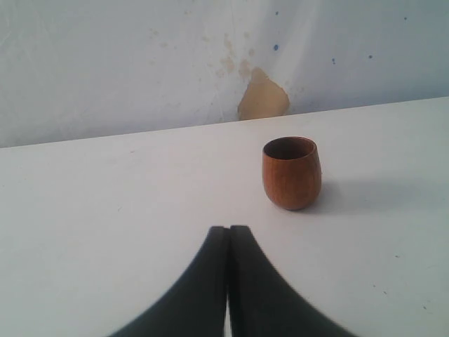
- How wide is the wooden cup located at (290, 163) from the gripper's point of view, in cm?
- about 7.1 cm
